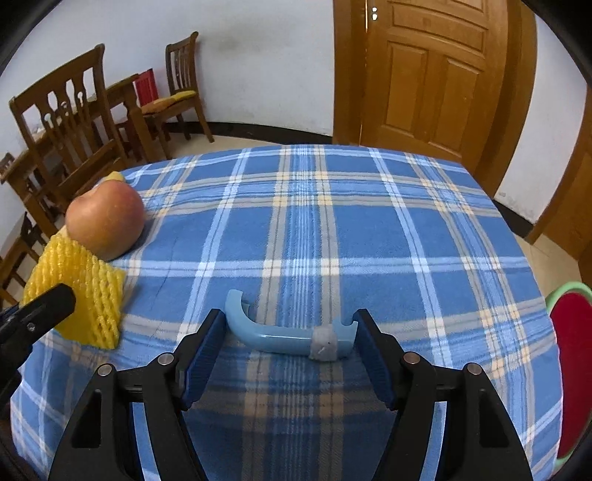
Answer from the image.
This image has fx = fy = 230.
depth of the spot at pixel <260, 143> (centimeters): 144
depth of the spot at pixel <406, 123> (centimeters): 105
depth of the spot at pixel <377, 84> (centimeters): 97
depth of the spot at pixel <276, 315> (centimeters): 13
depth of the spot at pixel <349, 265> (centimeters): 15
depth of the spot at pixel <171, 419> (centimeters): 4
